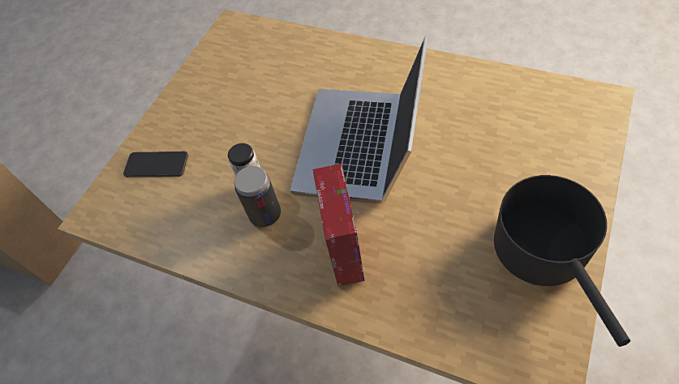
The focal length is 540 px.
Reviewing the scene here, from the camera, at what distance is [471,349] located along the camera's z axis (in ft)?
3.427

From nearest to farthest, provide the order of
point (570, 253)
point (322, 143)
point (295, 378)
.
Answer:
point (570, 253), point (322, 143), point (295, 378)

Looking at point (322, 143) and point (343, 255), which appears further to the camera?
point (322, 143)

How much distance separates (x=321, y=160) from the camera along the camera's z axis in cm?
132.2

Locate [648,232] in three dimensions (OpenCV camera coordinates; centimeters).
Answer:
(117.1, 15.2, 204.1)

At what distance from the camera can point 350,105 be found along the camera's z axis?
1.410 metres

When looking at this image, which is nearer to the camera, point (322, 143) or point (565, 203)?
point (565, 203)

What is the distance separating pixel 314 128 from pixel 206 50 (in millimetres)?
480

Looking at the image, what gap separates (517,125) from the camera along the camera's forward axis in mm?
1331

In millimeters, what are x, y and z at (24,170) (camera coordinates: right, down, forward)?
(-1490, -102, 2546)

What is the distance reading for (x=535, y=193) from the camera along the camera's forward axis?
3.802 feet

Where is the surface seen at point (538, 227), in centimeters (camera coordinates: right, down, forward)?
(43.1, 7.7, 116.9)

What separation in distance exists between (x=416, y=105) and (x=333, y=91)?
375 mm

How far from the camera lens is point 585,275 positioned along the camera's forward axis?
0.977 metres

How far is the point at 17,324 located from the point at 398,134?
5.801 feet

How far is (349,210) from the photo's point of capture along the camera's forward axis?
39.29 inches

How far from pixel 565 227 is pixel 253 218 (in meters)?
0.682

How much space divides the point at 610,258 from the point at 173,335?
5.425 ft

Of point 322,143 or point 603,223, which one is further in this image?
point 322,143

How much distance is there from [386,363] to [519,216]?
0.907 m

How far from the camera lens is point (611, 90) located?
1362mm

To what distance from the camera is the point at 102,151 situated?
256.2cm

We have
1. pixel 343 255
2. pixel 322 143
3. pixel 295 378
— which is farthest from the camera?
pixel 295 378
